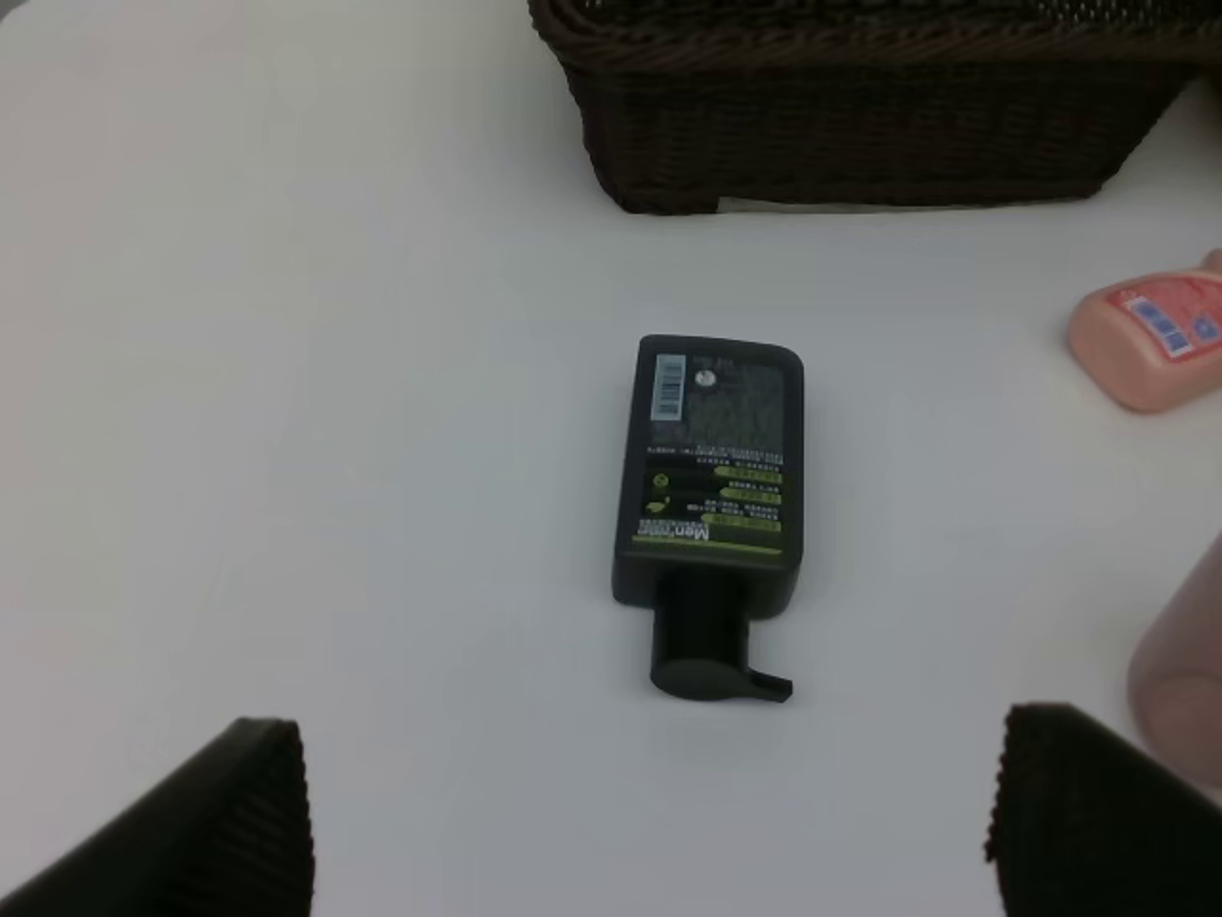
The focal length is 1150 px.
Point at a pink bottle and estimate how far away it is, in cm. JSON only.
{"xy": [1154, 341], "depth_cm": 44.5}
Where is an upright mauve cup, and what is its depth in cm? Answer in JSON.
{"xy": [1184, 660], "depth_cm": 35.8}
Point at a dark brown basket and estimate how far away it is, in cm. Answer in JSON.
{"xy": [862, 113], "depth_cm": 47.2}
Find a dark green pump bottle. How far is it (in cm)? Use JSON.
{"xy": [711, 499], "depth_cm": 39.8}
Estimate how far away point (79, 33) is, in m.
0.585
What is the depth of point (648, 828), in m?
0.367
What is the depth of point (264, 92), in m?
0.564
